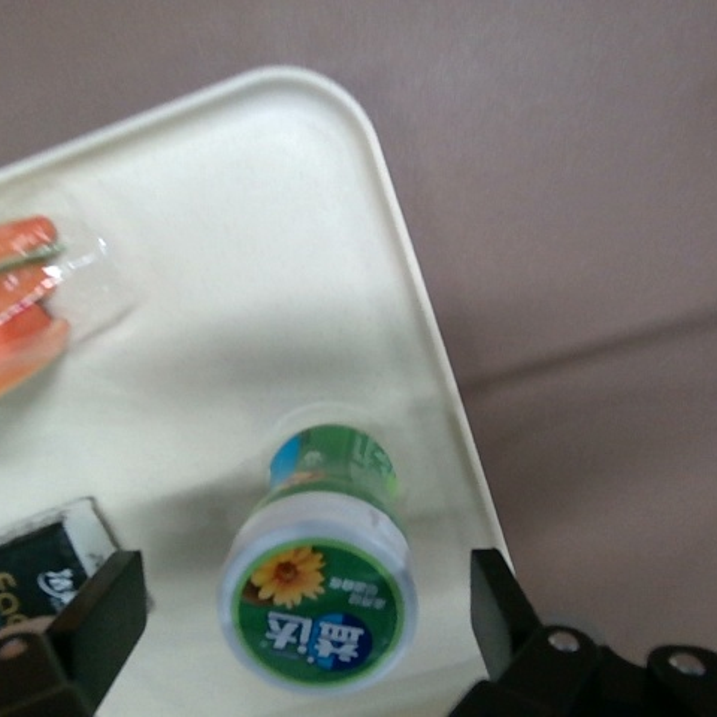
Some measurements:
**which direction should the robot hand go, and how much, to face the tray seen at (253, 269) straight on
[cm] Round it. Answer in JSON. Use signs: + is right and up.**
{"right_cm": -3, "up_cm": 8}

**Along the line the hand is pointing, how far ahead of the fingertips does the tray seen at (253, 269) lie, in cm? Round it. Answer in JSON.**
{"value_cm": 7}

